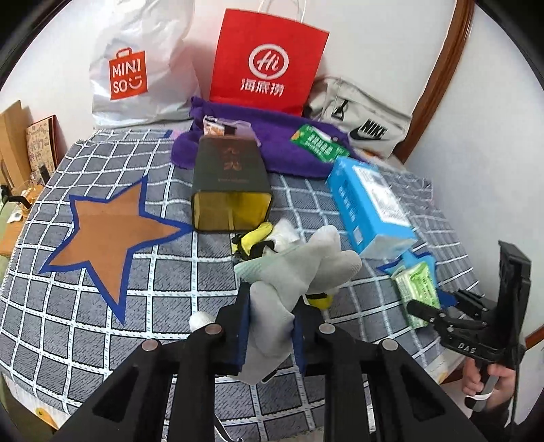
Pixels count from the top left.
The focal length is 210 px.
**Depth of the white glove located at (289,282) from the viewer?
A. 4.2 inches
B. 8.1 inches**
A. 4.2 inches

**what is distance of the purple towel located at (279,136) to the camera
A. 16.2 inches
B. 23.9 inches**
A. 16.2 inches

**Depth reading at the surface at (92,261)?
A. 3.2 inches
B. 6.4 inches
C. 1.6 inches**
B. 6.4 inches

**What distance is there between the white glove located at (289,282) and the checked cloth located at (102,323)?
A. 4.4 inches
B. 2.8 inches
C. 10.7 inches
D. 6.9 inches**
D. 6.9 inches

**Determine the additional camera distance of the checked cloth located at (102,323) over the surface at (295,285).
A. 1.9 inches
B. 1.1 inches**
B. 1.1 inches

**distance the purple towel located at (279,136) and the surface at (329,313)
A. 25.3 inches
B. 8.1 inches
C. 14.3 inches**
C. 14.3 inches

